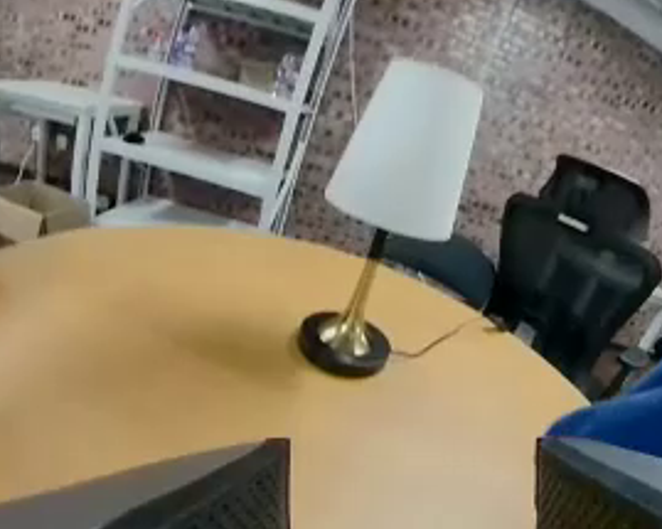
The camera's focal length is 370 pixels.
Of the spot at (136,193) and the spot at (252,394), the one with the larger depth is the spot at (136,193).
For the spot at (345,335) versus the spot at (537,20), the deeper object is the spot at (537,20).
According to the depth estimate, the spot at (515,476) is 36.2 centimetres from the camera.
